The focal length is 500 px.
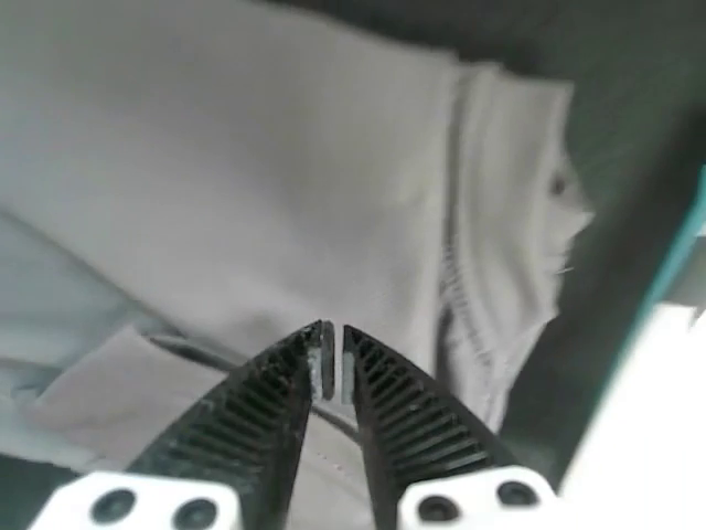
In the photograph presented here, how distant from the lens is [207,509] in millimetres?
74

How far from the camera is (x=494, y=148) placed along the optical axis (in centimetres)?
15.2

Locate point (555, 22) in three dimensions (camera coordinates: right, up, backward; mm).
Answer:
(63, 71, -153)

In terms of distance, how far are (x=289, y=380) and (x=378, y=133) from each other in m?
0.079

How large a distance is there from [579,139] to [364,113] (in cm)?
7.0

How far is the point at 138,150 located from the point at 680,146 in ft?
0.557

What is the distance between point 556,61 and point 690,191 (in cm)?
6.2

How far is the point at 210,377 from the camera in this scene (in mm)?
157

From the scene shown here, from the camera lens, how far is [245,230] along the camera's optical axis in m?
0.154

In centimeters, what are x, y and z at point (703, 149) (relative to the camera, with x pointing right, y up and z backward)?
(11.5, 3.5, -16.2)

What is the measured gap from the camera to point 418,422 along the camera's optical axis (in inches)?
3.72

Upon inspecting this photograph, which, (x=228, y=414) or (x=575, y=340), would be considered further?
(x=575, y=340)

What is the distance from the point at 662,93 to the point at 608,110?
0.018 m

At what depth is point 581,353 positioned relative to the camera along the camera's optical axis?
0.577 feet

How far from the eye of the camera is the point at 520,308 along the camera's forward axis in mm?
160

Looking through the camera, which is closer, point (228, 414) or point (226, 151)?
point (228, 414)

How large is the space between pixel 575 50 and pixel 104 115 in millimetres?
143

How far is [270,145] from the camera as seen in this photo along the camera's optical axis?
15.0cm

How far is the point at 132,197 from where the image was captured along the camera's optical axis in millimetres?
151

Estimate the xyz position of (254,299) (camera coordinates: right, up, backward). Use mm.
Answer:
(-29, -13, -156)
